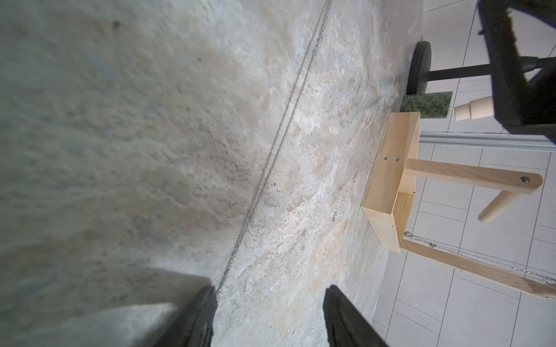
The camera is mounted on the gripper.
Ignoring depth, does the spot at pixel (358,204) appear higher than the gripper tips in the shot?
Yes.
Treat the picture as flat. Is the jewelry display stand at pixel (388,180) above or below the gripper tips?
Above.
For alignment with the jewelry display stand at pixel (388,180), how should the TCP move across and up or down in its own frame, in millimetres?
165 millimetres to the right; 31 millimetres down.
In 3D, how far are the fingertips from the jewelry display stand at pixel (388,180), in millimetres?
About 245 millimetres.
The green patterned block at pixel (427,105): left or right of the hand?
Right.
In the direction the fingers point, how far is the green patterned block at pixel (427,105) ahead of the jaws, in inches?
About 11.2 inches.
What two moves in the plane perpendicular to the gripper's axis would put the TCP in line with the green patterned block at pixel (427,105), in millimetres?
268 millimetres to the right; 49 millimetres up.
